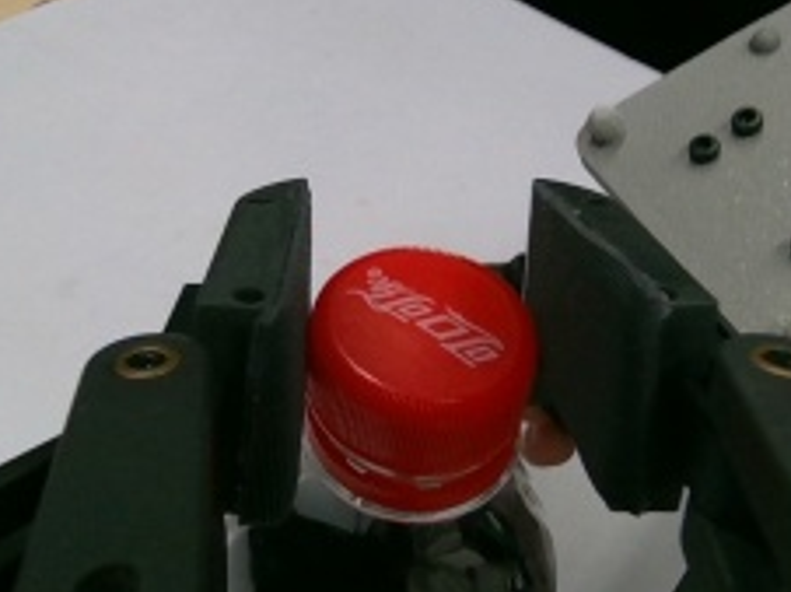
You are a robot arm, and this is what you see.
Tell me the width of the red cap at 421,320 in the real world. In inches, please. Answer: Maybe 1.1 in.
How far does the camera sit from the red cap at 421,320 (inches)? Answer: Estimated at 3.7 in.
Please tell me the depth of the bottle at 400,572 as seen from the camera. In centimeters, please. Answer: 12.4 cm.
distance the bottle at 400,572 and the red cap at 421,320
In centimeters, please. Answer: It comes to 5.3 cm.
